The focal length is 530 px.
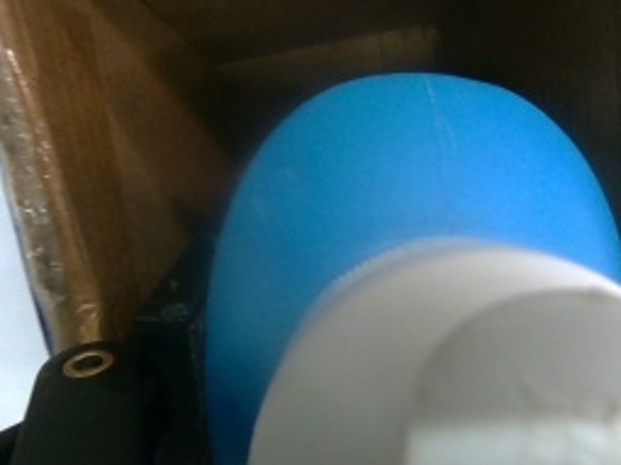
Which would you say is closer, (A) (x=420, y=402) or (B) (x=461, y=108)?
(A) (x=420, y=402)

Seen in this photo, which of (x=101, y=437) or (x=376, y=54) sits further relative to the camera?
(x=376, y=54)

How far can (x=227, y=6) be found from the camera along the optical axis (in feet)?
0.516

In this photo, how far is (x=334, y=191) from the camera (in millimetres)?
81

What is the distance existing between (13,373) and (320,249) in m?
0.220

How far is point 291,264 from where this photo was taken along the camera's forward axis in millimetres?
80

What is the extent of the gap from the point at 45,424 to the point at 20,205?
3.0 centimetres

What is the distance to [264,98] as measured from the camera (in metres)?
0.223

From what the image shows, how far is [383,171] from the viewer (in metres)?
0.080

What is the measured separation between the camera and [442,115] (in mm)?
84

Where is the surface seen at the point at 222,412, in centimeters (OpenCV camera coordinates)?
(-1.4, 2.8, 8.4)

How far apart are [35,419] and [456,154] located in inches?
2.76

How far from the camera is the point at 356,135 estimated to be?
0.084 m

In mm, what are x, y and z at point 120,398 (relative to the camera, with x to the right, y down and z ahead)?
(-26, 23, 75)

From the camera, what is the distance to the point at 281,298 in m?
0.080

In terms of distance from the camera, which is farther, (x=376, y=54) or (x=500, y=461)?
(x=376, y=54)

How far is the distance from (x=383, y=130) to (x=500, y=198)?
2.1 centimetres
